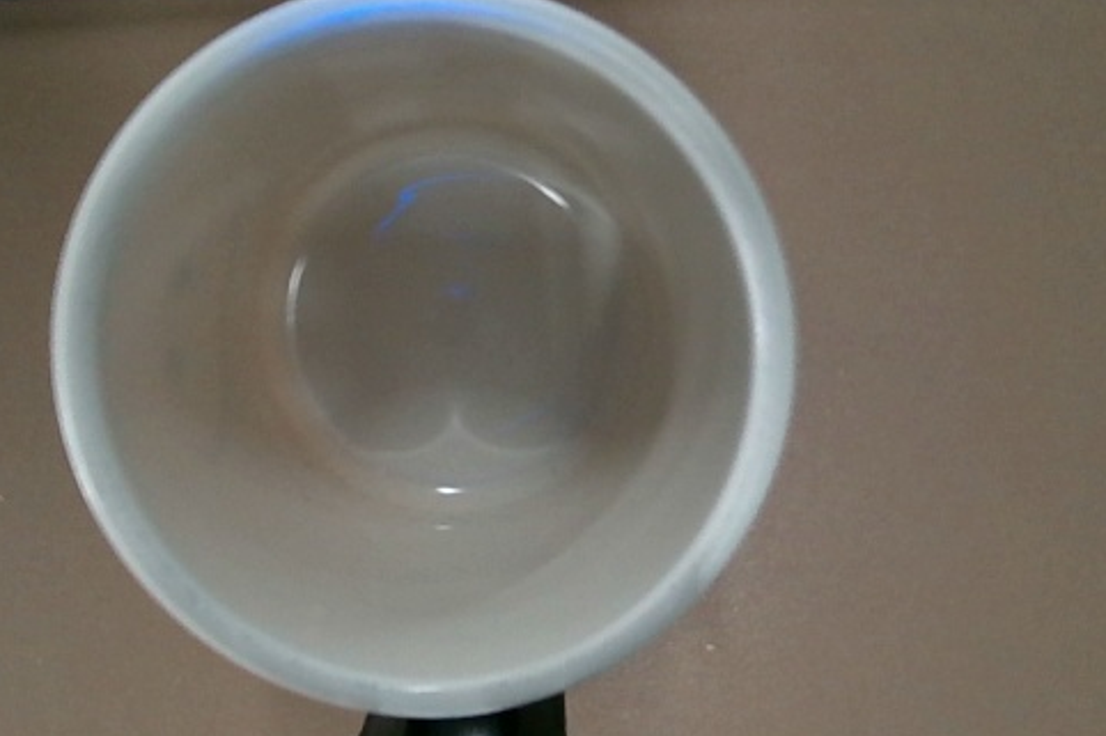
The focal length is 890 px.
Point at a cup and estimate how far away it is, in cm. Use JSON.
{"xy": [423, 308], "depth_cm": 18.5}
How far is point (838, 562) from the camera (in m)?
0.200
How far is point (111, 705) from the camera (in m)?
0.208
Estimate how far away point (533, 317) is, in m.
0.185
